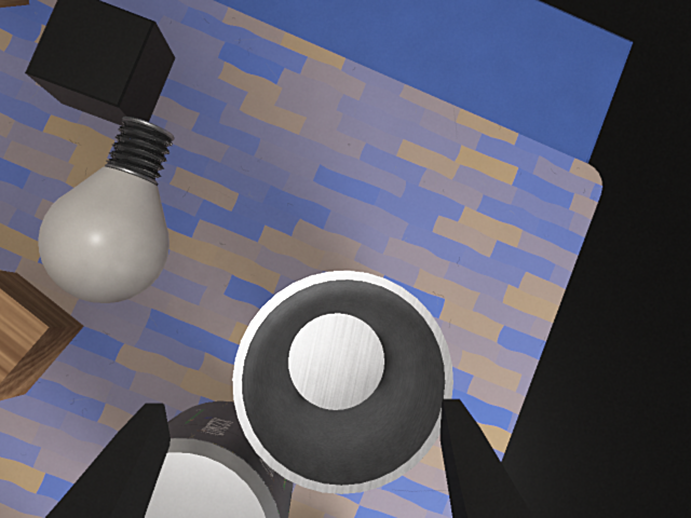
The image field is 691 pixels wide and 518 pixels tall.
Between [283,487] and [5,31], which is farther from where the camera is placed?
[5,31]

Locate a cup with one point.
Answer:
[342, 382]

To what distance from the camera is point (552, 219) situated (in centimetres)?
35.0

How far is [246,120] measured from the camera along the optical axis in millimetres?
347

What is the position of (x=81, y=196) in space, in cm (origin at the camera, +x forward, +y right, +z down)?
(29.1, -11.6, -2.7)

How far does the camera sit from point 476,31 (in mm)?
358

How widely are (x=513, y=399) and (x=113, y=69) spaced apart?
25.7 centimetres

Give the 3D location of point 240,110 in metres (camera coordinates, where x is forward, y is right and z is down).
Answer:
(0.348, -0.056, -0.079)

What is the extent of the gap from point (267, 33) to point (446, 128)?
4.33 inches

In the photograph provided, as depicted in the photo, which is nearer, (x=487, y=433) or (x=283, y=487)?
(x=283, y=487)

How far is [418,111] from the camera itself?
0.352 m

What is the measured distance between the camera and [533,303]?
1.132 ft

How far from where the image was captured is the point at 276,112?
0.349 meters

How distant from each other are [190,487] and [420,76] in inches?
9.49

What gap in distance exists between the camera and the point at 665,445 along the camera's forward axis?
4.121ft

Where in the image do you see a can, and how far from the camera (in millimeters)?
[216,471], 224 millimeters

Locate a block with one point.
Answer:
[102, 59]

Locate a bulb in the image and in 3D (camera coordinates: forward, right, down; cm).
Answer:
(111,221), at (28.6, -10.1, -1.6)

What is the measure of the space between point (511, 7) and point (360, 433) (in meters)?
0.248

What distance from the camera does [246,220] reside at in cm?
34.3
